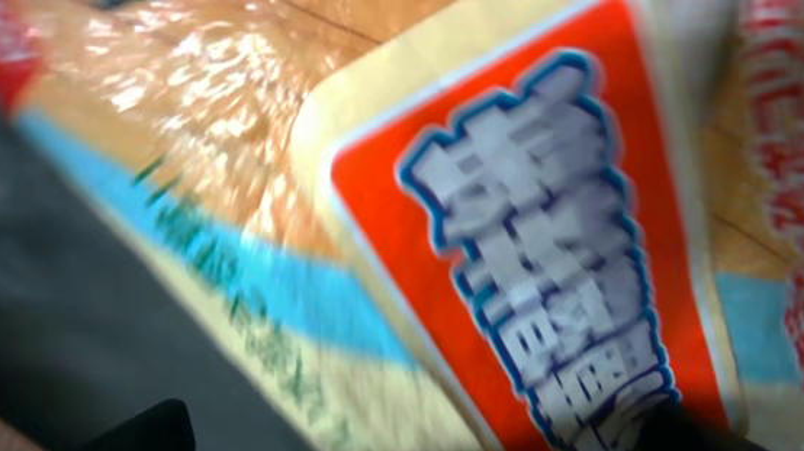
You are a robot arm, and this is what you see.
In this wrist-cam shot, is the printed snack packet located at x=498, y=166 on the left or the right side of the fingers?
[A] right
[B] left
A
